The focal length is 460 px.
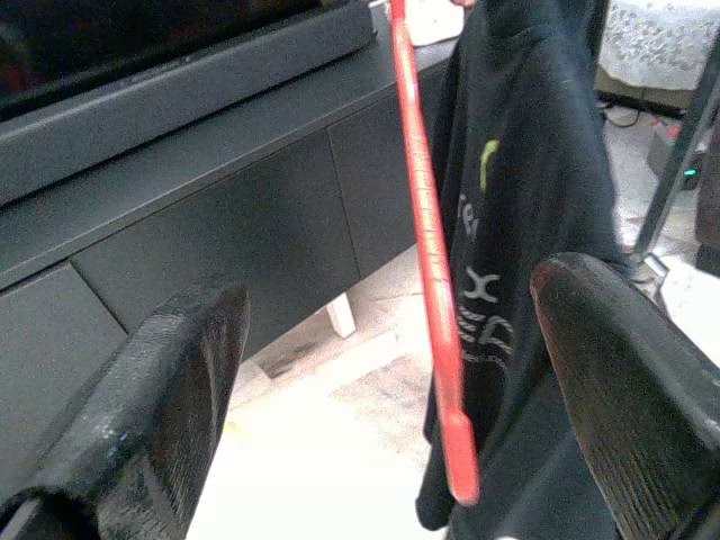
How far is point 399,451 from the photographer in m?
0.846

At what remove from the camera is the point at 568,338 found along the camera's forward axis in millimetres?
88

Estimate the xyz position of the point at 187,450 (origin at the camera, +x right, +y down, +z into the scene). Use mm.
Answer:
(-26, 26, 66)

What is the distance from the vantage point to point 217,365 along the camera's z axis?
0.258 feet

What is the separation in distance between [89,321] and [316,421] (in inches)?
19.35

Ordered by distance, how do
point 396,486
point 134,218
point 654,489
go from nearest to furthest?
point 654,489, point 134,218, point 396,486

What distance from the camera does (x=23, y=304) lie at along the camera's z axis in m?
0.504

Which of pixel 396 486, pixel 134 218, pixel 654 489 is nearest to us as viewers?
pixel 654 489

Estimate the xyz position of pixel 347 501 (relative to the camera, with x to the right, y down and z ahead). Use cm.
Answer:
(-3.2, 40.9, 79.7)

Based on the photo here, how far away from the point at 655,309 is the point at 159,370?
76 millimetres

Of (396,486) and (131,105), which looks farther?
(396,486)

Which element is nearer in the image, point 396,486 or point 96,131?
point 96,131

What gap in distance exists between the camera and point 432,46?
0.795 m

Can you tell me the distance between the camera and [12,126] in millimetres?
577

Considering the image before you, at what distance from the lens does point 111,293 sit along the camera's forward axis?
56.2 cm

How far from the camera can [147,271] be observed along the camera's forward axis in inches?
22.73

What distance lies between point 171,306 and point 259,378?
0.975 metres

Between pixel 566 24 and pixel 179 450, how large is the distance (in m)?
0.242

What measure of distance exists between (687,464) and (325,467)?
86.7 centimetres

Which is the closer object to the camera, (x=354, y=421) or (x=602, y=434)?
(x=602, y=434)

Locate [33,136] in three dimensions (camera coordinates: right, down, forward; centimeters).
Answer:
(-42.9, -17.2, 58.1)

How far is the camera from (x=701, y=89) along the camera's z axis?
536 mm

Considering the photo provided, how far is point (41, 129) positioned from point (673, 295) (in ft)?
3.963
